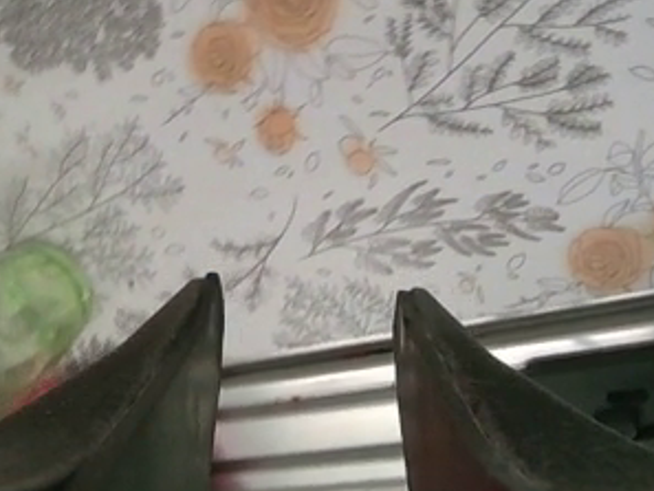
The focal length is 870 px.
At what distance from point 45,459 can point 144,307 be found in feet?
1.18

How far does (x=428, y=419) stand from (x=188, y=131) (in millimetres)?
296

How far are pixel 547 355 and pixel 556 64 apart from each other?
0.12 meters

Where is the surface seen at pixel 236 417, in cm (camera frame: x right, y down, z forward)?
(-4.5, 8.5, 43.5)

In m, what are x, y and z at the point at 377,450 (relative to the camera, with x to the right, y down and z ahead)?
(0.023, 0.095, 0.411)

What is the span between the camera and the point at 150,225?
408mm

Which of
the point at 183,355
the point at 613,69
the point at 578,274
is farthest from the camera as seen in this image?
the point at 578,274

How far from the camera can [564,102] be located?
12.50 inches

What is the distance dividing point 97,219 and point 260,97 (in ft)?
0.37

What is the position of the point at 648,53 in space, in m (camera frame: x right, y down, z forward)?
(0.113, -0.067, 0.300)

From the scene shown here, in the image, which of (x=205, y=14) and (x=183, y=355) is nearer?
(x=183, y=355)

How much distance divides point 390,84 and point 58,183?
0.586ft

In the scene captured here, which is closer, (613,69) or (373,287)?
(613,69)

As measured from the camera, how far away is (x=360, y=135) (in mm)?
352

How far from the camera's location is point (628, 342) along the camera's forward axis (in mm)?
342

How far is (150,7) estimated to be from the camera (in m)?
0.36

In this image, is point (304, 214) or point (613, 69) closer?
point (613, 69)

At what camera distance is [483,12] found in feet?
1.03

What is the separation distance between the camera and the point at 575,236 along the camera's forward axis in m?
0.34

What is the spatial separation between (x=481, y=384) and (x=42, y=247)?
1.226 feet

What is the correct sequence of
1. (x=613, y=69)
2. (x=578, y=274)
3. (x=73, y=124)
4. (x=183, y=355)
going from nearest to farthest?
(x=183, y=355) < (x=613, y=69) < (x=578, y=274) < (x=73, y=124)

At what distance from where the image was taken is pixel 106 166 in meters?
0.40

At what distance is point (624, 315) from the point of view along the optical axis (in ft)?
1.12
